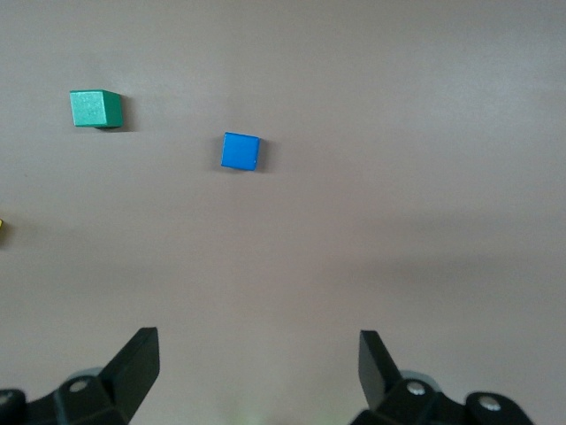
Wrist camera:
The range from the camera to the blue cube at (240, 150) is 49.8 cm.
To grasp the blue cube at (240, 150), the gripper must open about 5.0 cm.
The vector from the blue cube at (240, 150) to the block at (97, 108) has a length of 21.5 cm.
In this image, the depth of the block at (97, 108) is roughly 48.9 cm.
